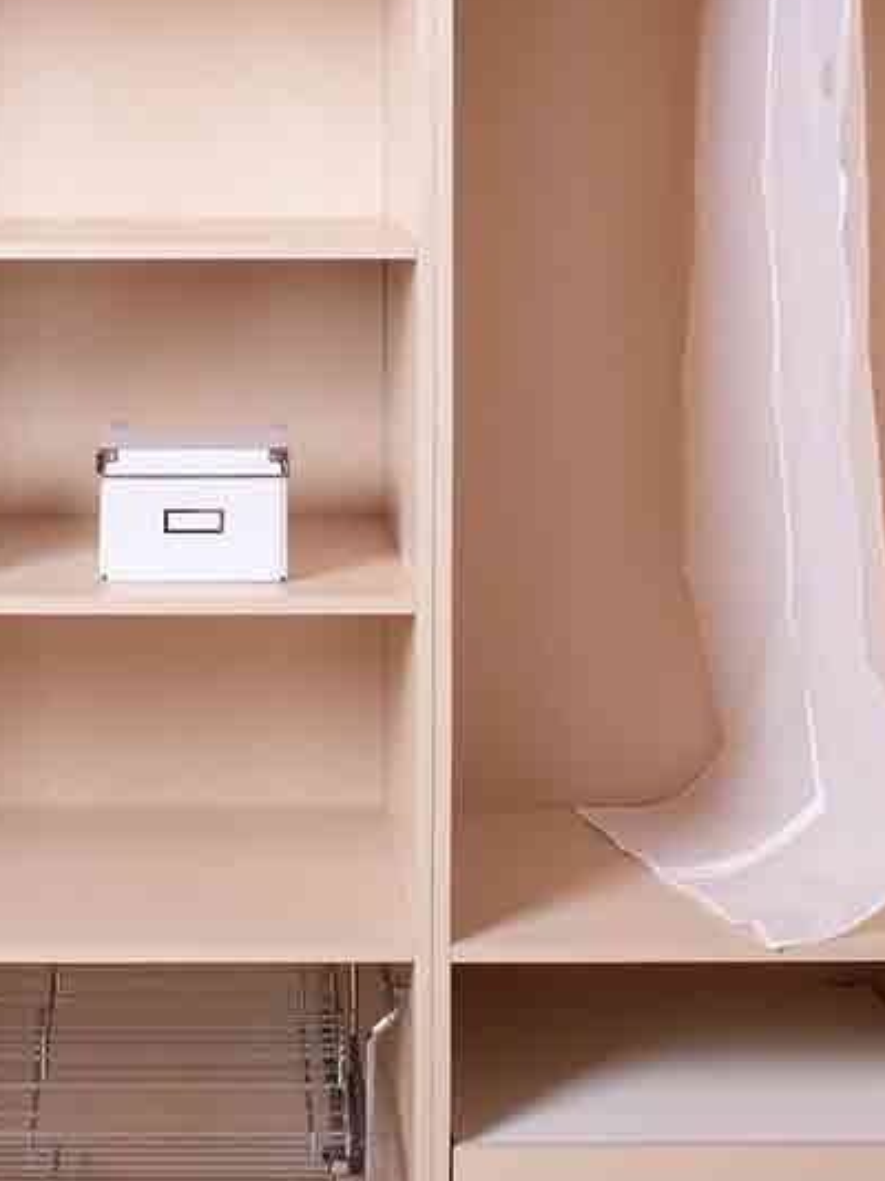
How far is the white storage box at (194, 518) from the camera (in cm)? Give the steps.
Edge pixels: (97, 509), (289, 509)
Physical size ~ 21.6 cm
Size in pixels = 289 - 97 = 192 px
Focal length ~ 2260 px
Depth = focal length * physical size / size in pixels = 2260 * 21.6 / 192 = 254.2 cm
